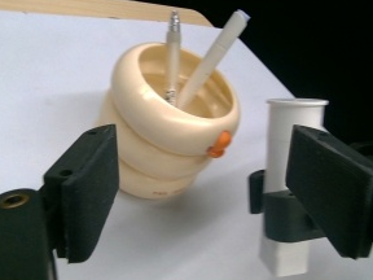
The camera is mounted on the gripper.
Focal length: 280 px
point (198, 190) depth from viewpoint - 28 cm
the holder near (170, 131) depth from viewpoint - 17 cm
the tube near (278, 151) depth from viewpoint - 14 cm
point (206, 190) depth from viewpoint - 28 cm
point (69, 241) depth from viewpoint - 7 cm
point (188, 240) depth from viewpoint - 24 cm
